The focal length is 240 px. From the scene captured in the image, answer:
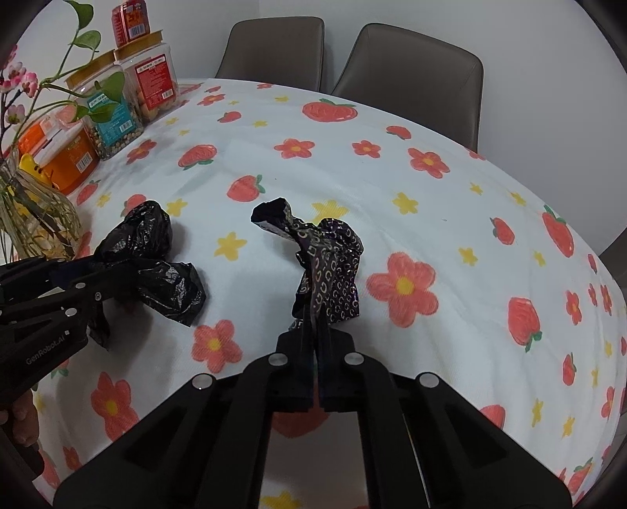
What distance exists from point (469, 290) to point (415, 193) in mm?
105

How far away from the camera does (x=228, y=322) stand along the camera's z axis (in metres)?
0.147

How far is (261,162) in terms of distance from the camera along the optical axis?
0.763ft

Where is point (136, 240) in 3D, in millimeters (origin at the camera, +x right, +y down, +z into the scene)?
(-118, -7, 128)

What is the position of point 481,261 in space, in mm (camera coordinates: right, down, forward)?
(146, 9, 173)

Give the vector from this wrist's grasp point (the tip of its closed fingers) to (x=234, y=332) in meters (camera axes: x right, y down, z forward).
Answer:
(-0.052, 0.016, 0.014)

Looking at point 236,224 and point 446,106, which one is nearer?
point 236,224

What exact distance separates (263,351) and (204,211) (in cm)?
13.2

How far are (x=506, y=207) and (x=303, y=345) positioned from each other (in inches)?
10.91

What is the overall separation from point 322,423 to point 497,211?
0.262 meters

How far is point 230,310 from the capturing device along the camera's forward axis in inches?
5.94

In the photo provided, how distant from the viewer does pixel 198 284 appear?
14.7 centimetres

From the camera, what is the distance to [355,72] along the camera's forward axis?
22.09 inches

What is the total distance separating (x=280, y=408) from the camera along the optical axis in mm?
62

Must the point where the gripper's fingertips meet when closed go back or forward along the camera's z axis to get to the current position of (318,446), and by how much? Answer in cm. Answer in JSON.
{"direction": "back", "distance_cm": 2.3}

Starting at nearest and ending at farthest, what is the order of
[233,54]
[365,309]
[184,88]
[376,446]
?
1. [376,446]
2. [365,309]
3. [184,88]
4. [233,54]

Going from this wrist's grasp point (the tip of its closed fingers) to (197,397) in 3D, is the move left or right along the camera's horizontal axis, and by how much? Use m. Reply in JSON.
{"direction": "left", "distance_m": 0.032}

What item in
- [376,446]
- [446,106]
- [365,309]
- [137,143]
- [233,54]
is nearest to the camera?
[376,446]

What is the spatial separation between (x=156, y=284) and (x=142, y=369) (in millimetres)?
67

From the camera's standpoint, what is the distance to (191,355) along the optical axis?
0.133m

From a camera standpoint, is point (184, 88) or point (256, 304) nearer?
point (256, 304)

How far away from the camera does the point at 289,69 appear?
621 millimetres

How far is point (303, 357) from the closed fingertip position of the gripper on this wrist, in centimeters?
5.3

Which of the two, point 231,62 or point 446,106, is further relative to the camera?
point 231,62

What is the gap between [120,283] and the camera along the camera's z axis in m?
0.105

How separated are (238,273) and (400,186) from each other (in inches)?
6.53

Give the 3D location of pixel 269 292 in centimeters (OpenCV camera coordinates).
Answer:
(-2.9, 2.8, 15.9)
